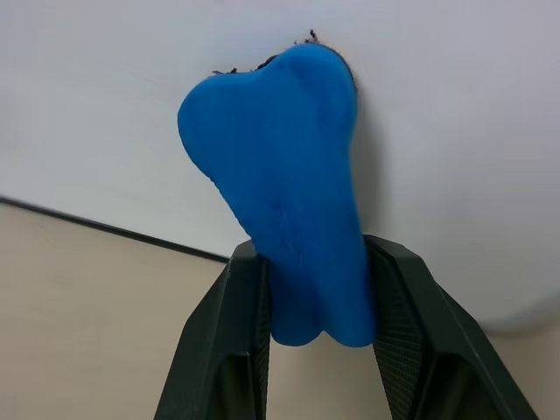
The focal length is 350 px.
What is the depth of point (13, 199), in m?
0.131
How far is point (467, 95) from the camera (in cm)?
7.7
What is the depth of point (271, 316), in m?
0.083
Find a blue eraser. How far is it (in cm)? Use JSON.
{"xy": [267, 131], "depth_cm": 7.2}
